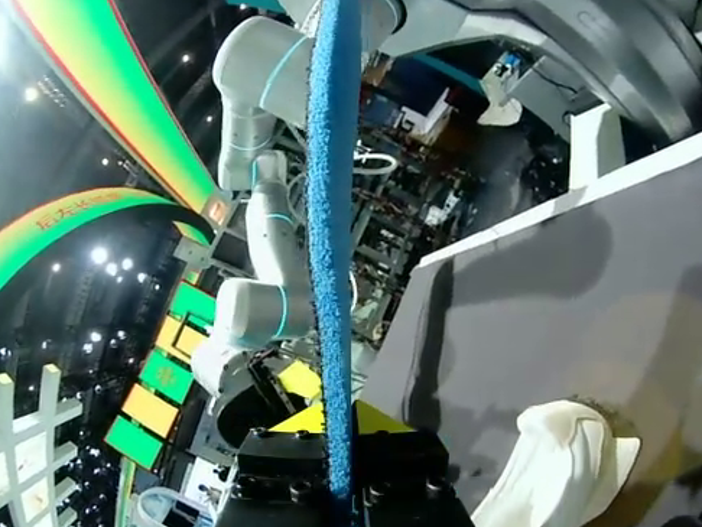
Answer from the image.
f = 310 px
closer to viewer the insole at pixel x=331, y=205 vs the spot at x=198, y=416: insole at pixel x=331, y=205
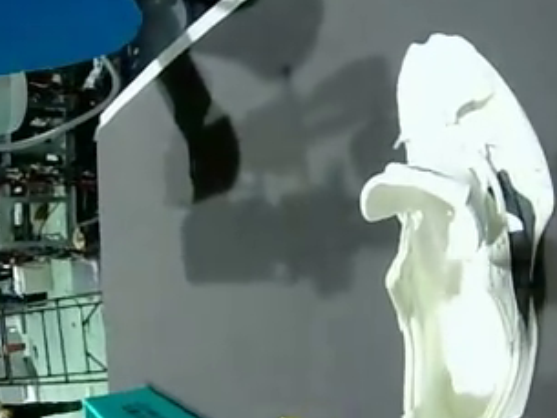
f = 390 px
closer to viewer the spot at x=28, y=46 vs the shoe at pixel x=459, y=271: spot at x=28, y=46
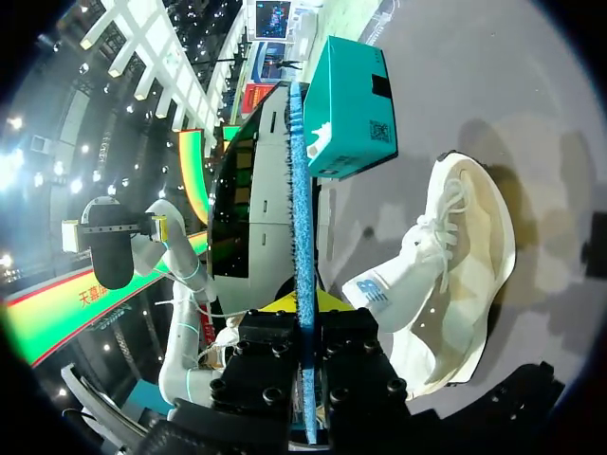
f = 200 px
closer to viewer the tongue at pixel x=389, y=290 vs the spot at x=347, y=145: tongue at pixel x=389, y=290
